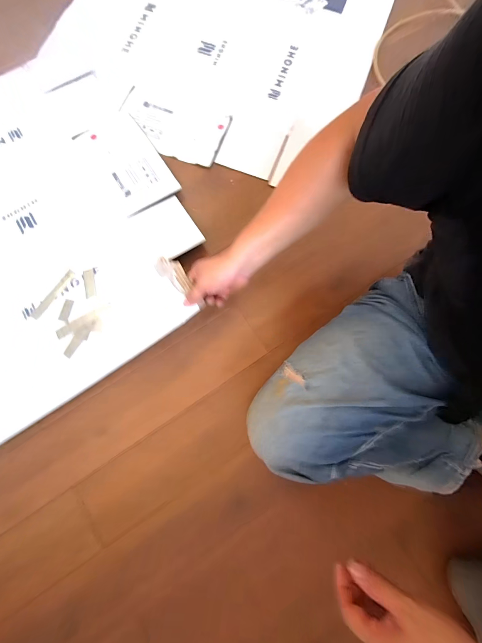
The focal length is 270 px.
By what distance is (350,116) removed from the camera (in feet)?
1.081

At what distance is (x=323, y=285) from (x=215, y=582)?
60.3 centimetres

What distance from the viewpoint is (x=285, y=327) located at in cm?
56.8

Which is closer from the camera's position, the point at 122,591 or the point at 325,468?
the point at 325,468

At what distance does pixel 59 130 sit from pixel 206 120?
35.9cm

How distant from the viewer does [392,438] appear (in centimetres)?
40.3

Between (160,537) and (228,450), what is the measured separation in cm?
19.2

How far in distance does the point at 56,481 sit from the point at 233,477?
1.110 feet

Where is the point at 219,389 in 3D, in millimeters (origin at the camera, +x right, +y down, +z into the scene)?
(-45, 139, 546)

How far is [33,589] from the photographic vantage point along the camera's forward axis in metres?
0.474

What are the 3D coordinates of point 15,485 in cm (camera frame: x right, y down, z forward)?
(-43.4, 31.5, 51.4)

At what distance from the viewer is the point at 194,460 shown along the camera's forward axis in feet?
1.676

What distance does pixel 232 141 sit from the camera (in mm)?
668

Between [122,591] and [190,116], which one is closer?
[122,591]

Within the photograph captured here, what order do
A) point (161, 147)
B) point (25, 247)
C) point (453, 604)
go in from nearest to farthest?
point (453, 604) → point (25, 247) → point (161, 147)

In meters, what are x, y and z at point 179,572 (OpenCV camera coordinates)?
(-0.109, 0.449, 0.477)

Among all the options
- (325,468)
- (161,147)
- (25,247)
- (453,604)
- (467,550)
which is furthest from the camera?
(161,147)

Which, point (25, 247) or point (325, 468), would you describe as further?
point (25, 247)

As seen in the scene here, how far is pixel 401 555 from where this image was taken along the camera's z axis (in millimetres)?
473

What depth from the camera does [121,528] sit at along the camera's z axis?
0.499 meters

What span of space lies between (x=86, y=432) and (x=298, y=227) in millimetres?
548

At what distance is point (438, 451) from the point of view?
460 mm

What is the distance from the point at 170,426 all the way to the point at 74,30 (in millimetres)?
1026
